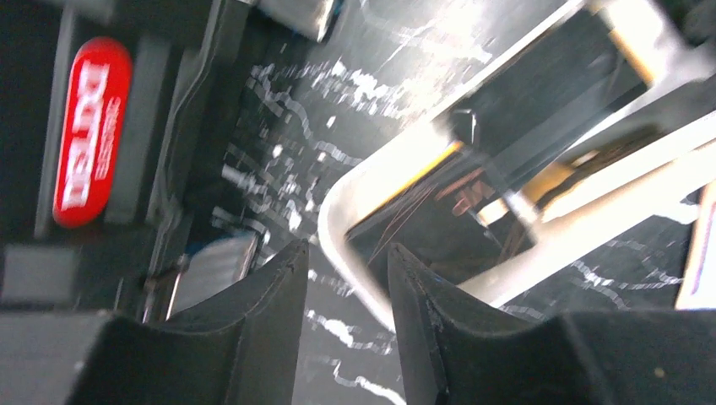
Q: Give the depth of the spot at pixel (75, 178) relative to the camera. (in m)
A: 0.152 m
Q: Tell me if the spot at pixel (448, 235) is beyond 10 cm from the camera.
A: Yes
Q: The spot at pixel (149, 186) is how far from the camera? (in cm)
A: 18.3 cm
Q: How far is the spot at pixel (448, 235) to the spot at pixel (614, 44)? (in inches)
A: 5.1 in
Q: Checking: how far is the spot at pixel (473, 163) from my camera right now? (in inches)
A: 7.4 in
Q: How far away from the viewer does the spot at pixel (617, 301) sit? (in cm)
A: 24.9 cm
